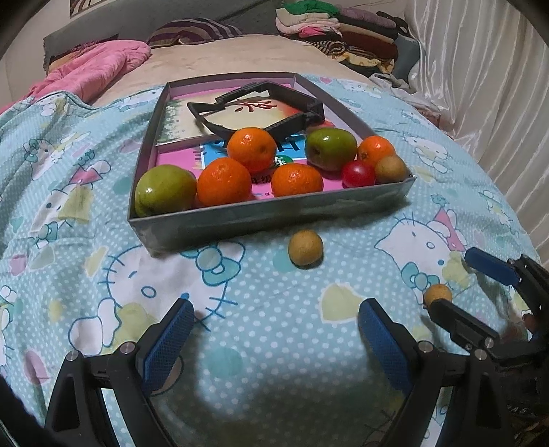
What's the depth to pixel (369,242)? About 15.7cm from the camera.
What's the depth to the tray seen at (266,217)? About 14.2cm from the camera.
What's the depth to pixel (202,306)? About 11.8cm from the camera.
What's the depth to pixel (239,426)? About 7.4cm from the camera.
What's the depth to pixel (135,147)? About 20.3cm from the camera.
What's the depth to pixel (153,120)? About 20.1cm from the camera.
